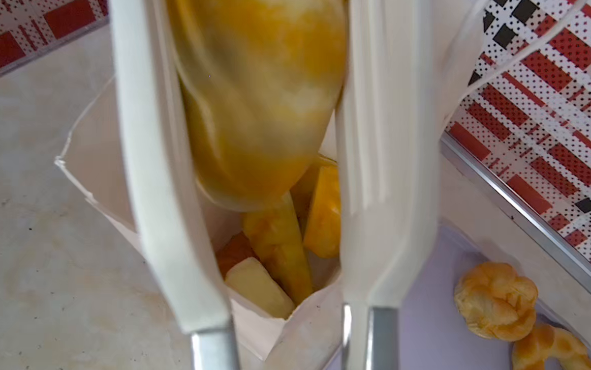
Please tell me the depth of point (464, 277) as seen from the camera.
40 cm.
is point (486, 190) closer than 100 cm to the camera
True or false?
True.
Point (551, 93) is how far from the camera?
42 cm.
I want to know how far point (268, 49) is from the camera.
8 cm.
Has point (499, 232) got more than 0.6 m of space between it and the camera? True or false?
False.
